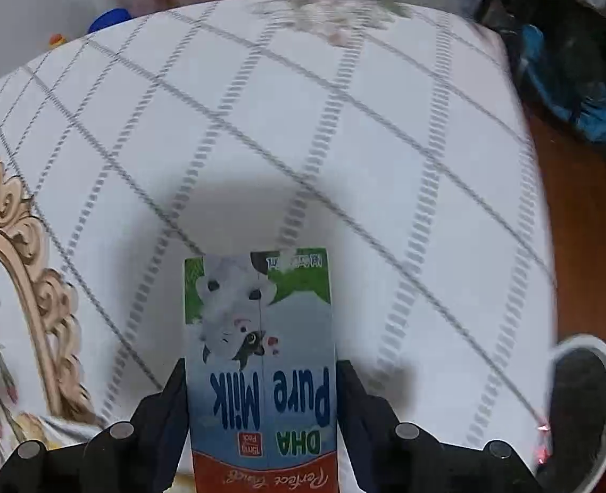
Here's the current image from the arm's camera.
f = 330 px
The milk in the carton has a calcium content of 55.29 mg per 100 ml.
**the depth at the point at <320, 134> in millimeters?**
Approximately 161 mm

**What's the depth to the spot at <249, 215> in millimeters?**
Approximately 151 mm

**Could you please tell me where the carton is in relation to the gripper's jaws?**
Between the two black jaws

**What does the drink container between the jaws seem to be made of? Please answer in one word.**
Cardboard

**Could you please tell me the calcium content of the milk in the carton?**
55.29 mg per 100 ml

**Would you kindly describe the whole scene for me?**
A black gripper is positioned around a small drink carton with a cartoon cow on it, which appears upside down in the view. Below it is a white surface with a grey crisscross line pattern, and part of an ornate tan scroll design shows at the left. A brown area and some dark items are visible along the right side.

